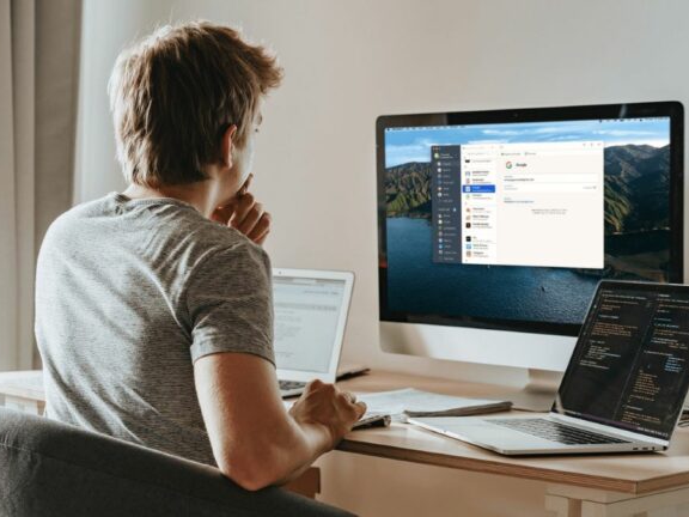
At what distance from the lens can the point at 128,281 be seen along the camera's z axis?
54.0 inches

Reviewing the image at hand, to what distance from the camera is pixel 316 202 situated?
2565 millimetres

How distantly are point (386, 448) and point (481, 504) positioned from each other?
779mm

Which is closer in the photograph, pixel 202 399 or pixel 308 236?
pixel 202 399

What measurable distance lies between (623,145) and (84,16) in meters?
1.64

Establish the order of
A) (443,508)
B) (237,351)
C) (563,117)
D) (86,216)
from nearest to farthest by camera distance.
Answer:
(237,351), (86,216), (563,117), (443,508)

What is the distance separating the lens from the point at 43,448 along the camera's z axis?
115cm

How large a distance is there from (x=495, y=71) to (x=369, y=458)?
0.87m

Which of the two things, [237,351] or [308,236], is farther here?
[308,236]

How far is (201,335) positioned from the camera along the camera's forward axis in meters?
1.29

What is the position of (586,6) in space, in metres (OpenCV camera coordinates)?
(0.43, -0.45, 2.09)

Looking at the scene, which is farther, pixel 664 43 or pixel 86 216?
pixel 664 43

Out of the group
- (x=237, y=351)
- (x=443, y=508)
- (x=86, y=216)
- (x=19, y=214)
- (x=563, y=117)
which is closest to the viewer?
(x=237, y=351)

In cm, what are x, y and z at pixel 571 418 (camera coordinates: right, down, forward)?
(33, 23, 171)

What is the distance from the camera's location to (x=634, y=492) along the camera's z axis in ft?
4.40

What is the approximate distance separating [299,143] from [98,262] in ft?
4.01

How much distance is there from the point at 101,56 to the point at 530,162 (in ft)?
4.95

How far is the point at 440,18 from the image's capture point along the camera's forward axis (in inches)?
91.8

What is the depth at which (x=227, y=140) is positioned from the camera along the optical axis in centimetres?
152

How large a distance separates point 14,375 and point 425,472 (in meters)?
0.84

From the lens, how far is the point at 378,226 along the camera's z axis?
6.89ft

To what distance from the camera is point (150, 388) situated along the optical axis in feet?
4.46

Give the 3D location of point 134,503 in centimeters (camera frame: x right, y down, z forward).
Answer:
(-21, 24, 115)
